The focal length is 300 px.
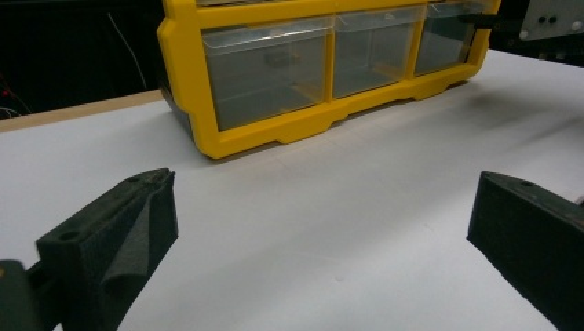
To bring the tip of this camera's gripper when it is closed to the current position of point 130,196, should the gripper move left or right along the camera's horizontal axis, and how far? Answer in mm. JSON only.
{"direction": "left", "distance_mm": 50}

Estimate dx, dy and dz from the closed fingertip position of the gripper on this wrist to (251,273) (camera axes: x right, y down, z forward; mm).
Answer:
(-33, 54, 55)

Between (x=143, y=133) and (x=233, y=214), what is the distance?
16.7cm

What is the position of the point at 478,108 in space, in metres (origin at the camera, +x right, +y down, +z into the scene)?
(0.221, -0.068, 0.353)

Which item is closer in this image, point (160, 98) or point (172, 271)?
point (172, 271)

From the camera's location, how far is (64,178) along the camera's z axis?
246 millimetres

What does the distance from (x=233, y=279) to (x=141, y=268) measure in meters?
0.098

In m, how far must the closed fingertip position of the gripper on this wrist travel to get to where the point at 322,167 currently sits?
0.143

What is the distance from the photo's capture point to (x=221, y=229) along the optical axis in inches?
7.78

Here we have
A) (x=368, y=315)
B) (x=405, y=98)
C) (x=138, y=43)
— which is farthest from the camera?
(x=138, y=43)

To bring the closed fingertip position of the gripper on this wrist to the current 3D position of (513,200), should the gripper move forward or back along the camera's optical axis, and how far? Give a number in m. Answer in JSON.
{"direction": "back", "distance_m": 0.040}

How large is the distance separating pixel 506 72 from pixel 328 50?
0.361 m

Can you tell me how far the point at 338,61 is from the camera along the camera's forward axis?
0.281 m

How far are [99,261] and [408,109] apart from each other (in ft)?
1.146

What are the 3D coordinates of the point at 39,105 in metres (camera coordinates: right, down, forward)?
(-0.789, -0.188, 0.924)

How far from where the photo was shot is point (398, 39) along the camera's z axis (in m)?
0.311

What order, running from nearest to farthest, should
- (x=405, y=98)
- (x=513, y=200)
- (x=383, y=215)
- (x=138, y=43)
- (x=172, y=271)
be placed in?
(x=513, y=200) < (x=172, y=271) < (x=383, y=215) < (x=405, y=98) < (x=138, y=43)

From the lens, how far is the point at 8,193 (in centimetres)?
23.1

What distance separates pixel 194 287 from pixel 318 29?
20.7 cm

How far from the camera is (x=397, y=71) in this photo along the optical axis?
337 millimetres

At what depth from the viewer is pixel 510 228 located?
7.5 centimetres

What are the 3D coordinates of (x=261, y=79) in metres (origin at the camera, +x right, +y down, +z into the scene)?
(-0.026, -0.071, 0.245)

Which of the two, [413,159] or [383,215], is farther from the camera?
[413,159]

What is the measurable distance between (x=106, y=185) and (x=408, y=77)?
1.070ft

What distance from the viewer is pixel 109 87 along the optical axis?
3.306 ft

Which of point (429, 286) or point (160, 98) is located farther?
point (160, 98)

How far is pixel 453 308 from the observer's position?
15.0 cm
